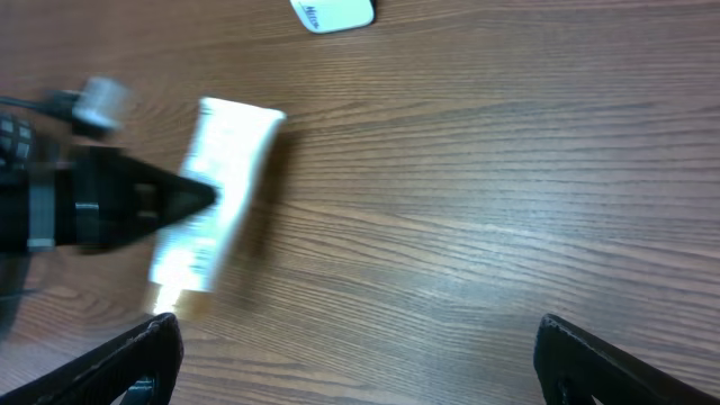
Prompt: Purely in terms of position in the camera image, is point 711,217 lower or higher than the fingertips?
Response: Higher

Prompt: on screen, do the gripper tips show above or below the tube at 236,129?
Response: Below

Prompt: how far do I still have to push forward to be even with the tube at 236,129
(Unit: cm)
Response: 27.4 centimetres

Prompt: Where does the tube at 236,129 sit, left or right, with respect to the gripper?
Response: Left

